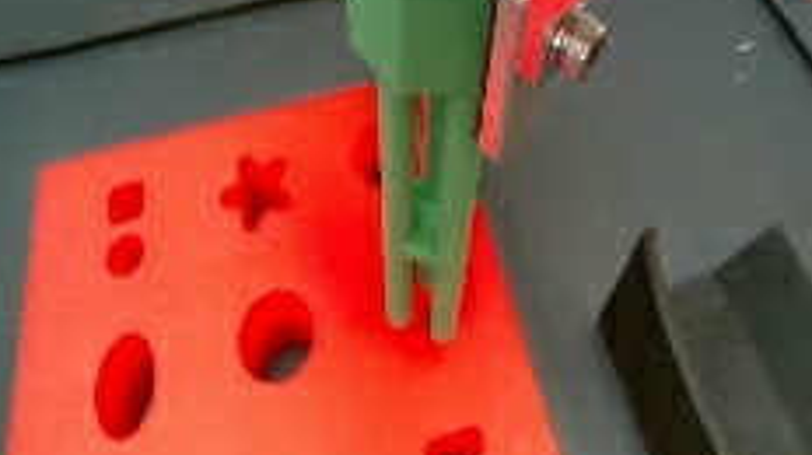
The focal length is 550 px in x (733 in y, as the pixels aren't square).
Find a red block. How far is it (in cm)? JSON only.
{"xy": [218, 411], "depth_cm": 24.0}
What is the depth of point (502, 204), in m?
0.350
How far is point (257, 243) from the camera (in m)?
0.278
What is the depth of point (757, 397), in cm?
28.9
